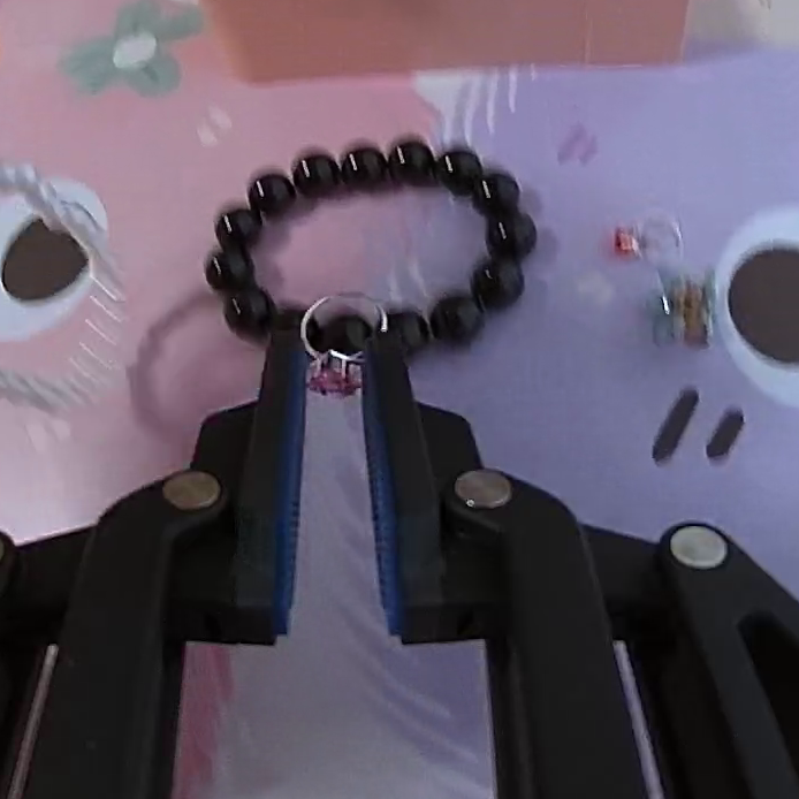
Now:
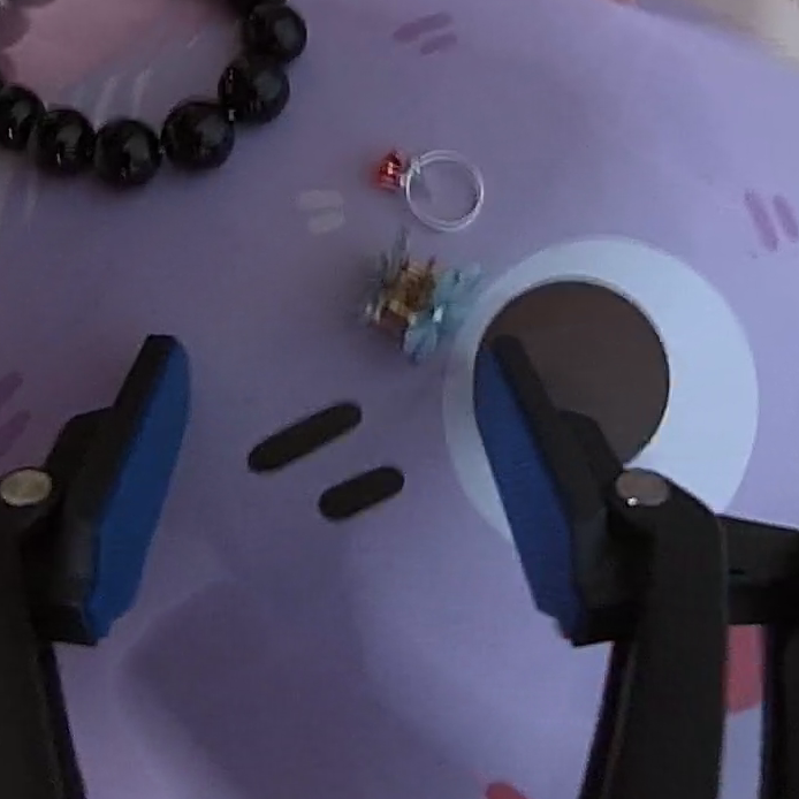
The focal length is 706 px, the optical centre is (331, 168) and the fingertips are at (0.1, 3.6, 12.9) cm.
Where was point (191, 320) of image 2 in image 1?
[566, 395]
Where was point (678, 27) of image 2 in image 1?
[715, 63]
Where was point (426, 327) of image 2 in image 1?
[708, 317]
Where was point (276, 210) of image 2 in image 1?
[571, 304]
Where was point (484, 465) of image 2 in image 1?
[776, 379]
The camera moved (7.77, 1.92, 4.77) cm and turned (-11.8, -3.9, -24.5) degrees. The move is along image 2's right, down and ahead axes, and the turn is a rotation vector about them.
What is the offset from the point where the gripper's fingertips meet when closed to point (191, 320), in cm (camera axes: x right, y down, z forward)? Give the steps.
Match in image 1: (566, 395)
Lens distortion: large, but it mostly cancels out here
With the camera's turn undone = (566, 395) rotated by (11.8, 3.9, 24.5) degrees = (522, 332)
Shift in x = 522 − 191 = 331 px
Pixels from centre = 522 − 331 = 191 px
Depth = (focal length × move right − pixels from centre × move ahead) ÷ shift = (706 × 7.77 − 191 × 4.77) ÷ 331 = (5485.62 − 911.07) ÷ 331 = 4574.55 ÷ 331 = 13.8 cm
Right of the camera = (x − centre x) × depth ÷ focal length = (191 − 331) × 13.8 ÷ 706 = -2.7 cm
Down from the camera = (y − centre y) × depth ÷ focal length = (320 − 168) × 13.8 ÷ 706 = 3.0 cm
Offset = (right, down, depth) − fingertips = (-2.7, 3.0, 13.8) − (0.1, 3.6, 12.9) = (-2.8, -0.6, 0.9) cm
Would the fingertips close on that exact spot? maybe
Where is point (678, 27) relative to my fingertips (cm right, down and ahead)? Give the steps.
Match in image 1: (715, 63)
Lens distortion: too large to triangulate
Estimated depth ≈ 16.7 cm
Right of the camera ≈ 9.1 cm
Down from the camera ≈ -3.7 cm
Offset = (right, down, depth) − fingertips = (9.1, -3.7, 16.7) − (0.1, 3.6, 12.9) = (9.0, -7.3, 3.8) cm
Would the fingertips close on that exact spot? no
